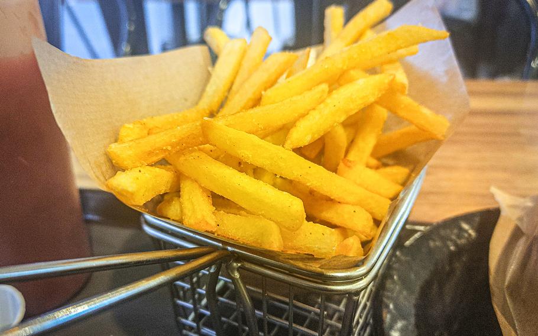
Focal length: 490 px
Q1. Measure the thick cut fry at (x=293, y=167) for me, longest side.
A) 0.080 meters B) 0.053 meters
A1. A) 0.080 meters

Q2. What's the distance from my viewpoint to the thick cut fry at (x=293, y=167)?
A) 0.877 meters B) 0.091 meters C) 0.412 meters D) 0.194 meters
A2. D) 0.194 meters

